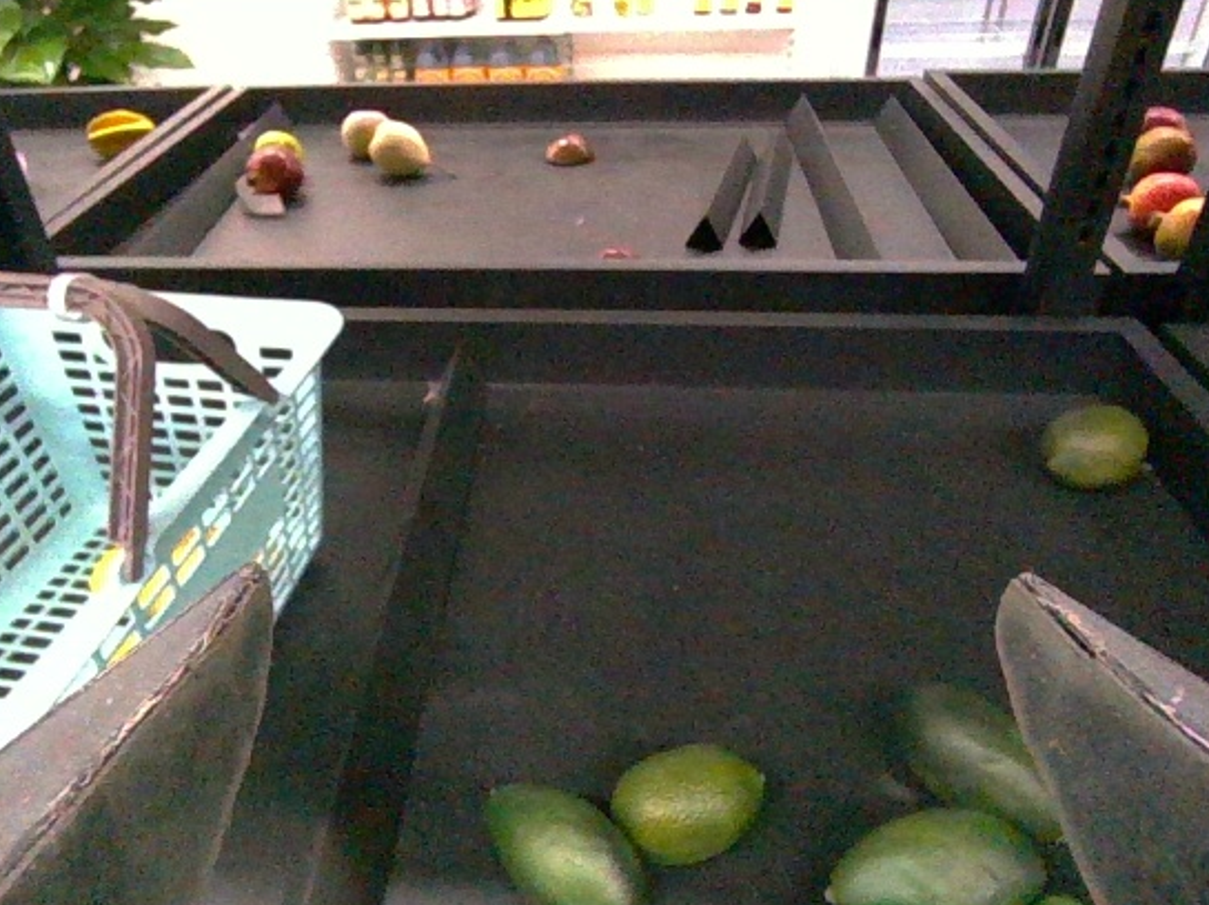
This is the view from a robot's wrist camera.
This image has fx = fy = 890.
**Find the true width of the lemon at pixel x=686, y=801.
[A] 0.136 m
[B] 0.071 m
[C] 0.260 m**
B

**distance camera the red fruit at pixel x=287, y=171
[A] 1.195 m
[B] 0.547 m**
A

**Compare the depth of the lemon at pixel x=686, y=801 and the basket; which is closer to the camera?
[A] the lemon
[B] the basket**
A

